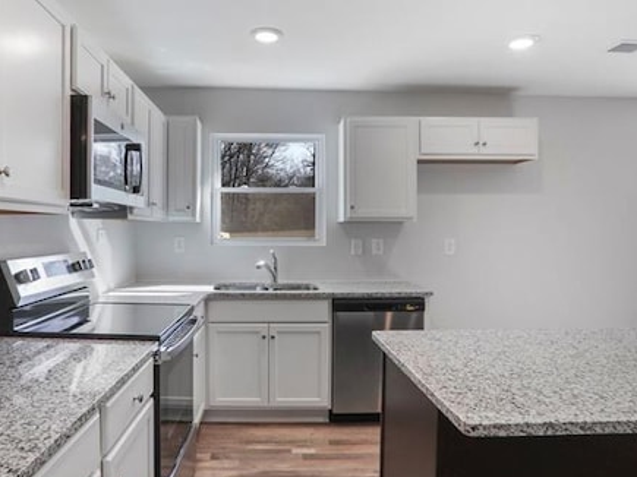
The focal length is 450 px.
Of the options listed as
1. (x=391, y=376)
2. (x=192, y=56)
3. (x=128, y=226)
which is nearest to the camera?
(x=391, y=376)

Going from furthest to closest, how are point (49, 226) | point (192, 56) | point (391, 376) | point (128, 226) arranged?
1. point (128, 226)
2. point (192, 56)
3. point (49, 226)
4. point (391, 376)

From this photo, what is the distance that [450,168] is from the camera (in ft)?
12.2

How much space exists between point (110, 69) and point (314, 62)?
1346 mm

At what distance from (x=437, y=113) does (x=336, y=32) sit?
1.50m

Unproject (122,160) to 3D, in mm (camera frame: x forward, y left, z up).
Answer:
(1996, 912, 364)

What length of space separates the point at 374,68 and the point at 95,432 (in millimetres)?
2695

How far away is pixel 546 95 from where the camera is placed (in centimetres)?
379

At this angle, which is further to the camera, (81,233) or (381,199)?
(381,199)

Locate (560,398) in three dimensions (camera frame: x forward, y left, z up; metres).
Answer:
(1.17, -0.58, -0.39)

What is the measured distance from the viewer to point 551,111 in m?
3.81

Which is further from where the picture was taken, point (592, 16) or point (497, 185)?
point (497, 185)

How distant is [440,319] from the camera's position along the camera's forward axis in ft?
12.4

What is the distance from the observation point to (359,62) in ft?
9.57

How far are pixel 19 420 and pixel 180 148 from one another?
8.08 feet

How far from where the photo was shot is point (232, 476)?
2.38m

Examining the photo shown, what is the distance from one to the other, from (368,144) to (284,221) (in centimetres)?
91

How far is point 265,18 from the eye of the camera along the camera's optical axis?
2236 millimetres

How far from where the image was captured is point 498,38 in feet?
8.56

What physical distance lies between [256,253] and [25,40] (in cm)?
242

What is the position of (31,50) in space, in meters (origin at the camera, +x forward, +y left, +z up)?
(1.31, 0.90, 0.59)

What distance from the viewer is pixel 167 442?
182 centimetres

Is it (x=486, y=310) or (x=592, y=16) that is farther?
(x=486, y=310)
